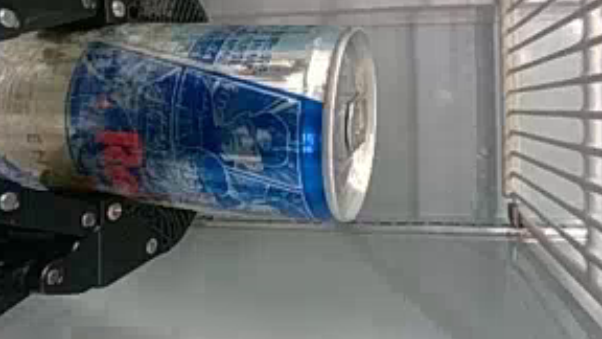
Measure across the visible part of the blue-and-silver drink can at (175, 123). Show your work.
True size ~ 5.0 cm
Opposite edges: (174, 203), (178, 25)
Size in pixels = sqrt((178 - 174)**2 + (203 - 25)**2) = 178 px
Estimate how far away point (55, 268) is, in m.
0.11
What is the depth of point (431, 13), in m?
0.41
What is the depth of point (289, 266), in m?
0.29
